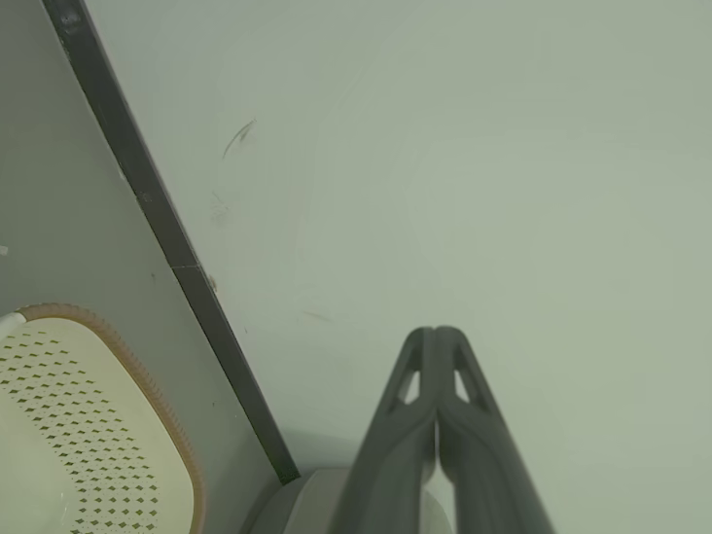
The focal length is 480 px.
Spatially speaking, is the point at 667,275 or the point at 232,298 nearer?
the point at 667,275

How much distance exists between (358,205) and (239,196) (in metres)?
0.142

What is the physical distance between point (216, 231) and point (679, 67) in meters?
0.514

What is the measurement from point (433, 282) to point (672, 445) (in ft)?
1.206

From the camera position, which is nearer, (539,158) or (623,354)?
(539,158)

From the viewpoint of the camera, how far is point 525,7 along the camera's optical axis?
387 mm

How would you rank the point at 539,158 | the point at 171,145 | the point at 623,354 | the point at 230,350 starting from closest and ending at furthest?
the point at 539,158
the point at 623,354
the point at 171,145
the point at 230,350

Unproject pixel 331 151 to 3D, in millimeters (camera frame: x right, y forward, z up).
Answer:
(-24, 510, 120)

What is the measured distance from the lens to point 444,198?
19.20 inches

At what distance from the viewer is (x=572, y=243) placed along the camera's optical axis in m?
0.460

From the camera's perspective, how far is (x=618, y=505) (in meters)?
0.619

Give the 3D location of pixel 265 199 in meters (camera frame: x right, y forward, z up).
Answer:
(-0.100, 0.564, 0.075)

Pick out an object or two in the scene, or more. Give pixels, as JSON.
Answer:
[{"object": "basket", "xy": [113, 394]}]

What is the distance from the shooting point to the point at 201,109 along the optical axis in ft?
1.775

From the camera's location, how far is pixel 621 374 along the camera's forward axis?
1.664ft

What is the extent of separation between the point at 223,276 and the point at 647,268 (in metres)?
0.495

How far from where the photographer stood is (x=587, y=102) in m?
0.399

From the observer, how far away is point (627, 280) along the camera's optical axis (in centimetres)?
45.6
